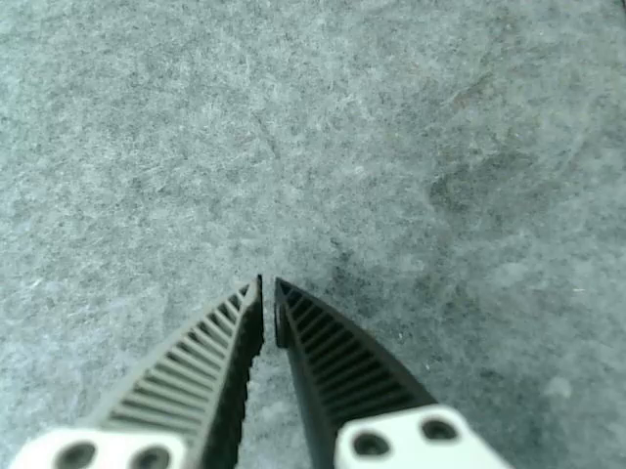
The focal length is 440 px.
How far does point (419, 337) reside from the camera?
0.161 meters

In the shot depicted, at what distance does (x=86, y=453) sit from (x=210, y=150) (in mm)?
124

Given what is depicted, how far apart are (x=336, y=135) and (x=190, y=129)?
60mm

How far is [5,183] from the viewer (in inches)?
7.23

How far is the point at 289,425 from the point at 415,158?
11.0 cm

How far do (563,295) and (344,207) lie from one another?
0.279 feet

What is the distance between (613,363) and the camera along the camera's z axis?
0.504 ft

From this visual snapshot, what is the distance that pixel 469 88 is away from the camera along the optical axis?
0.571ft

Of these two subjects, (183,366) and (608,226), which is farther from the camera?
(608,226)

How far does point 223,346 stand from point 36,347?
0.109 m

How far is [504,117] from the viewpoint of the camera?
0.171 m

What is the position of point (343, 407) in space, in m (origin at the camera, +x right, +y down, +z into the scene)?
(0.006, 0.034, 0.088)

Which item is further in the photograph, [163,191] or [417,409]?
[163,191]

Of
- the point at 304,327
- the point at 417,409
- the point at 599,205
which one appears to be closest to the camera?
the point at 417,409

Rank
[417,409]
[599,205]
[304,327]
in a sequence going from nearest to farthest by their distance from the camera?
[417,409], [304,327], [599,205]

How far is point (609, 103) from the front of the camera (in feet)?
0.555

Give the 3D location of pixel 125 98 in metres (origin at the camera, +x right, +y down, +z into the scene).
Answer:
(-0.078, -0.058, 0.184)

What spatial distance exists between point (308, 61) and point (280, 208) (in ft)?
0.205

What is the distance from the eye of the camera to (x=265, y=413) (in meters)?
0.161

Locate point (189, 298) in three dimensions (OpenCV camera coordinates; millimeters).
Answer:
(-47, 23, 170)

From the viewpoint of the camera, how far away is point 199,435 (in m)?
0.081

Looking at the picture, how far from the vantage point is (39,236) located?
17.9 centimetres

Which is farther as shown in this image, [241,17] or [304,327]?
[241,17]
